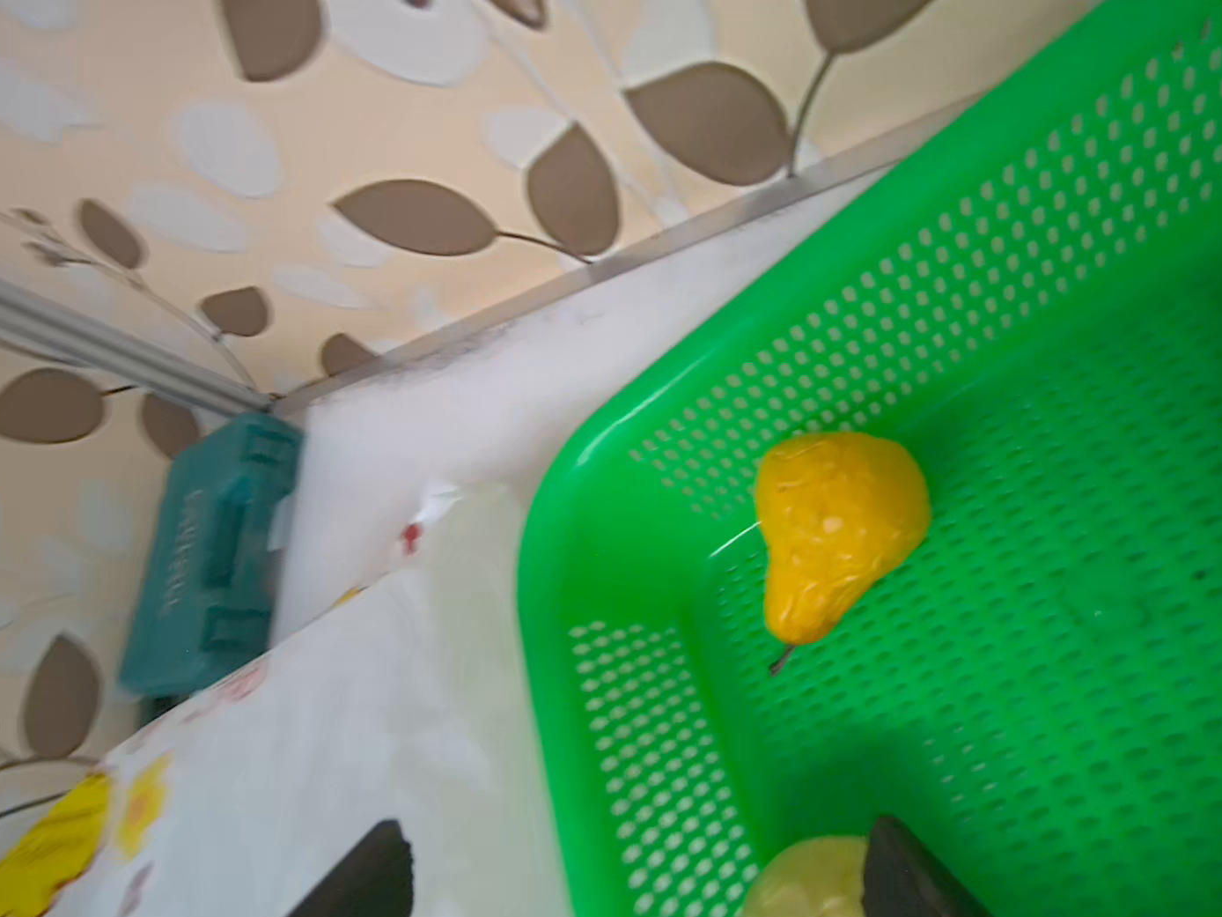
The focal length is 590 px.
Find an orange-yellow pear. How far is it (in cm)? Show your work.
Position in the image: (843, 490)
Endpoints: (767, 543), (928, 528)
Apparent size = √((928 - 767)² + (543 - 528)²) = 162 px
True size ≈ 6.0 cm
Depth = focal length · true size / apparent size = 590 · 6.0 / 162 = 21.9 cm
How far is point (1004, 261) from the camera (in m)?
0.225
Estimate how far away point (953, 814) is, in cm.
22.2
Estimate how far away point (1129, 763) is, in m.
0.199
